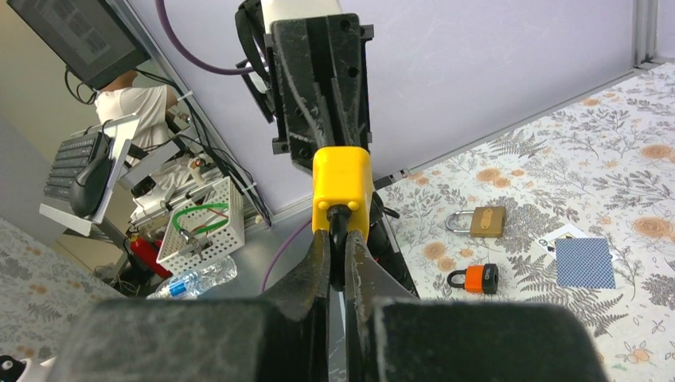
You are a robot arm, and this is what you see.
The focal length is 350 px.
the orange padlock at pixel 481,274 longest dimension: 0.08 m
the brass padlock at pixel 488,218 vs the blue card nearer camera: the blue card
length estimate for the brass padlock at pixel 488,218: 0.10 m
